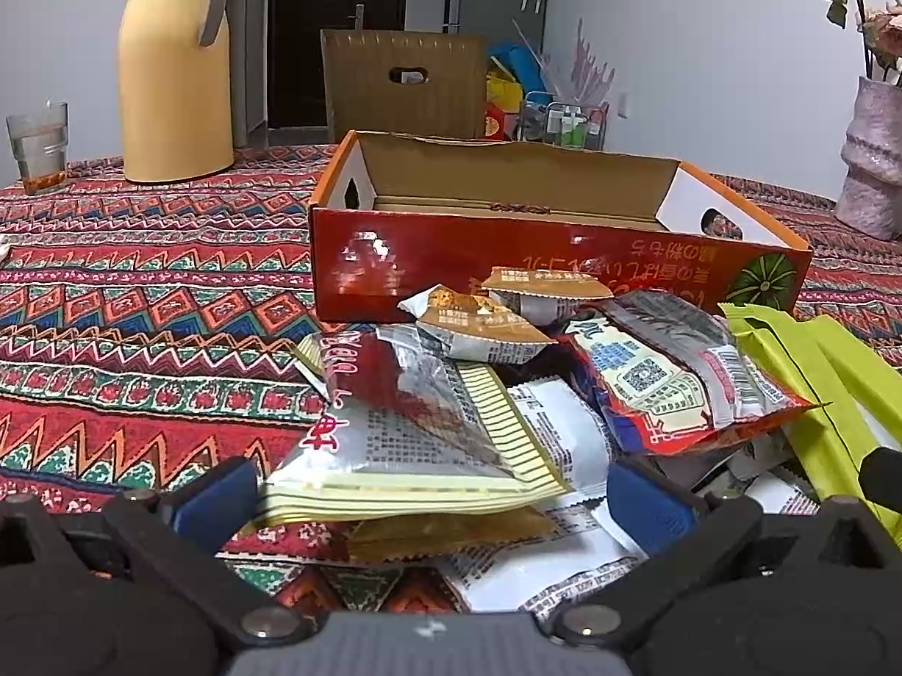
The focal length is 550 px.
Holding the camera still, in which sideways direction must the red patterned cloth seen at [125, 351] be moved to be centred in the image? right
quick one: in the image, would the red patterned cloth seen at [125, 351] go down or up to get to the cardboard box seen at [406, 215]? up
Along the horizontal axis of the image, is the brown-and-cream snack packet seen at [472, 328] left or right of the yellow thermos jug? right
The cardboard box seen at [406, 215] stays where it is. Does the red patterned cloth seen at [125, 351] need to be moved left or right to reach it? right
